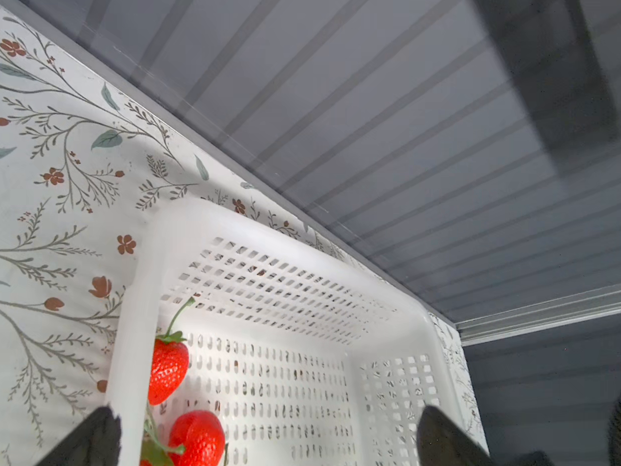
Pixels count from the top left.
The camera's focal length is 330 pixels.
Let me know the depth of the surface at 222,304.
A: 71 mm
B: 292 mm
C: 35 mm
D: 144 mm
B: 292 mm
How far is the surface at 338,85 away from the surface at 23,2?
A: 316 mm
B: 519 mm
A: 316 mm
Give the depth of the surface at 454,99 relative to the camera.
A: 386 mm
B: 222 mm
A: 386 mm
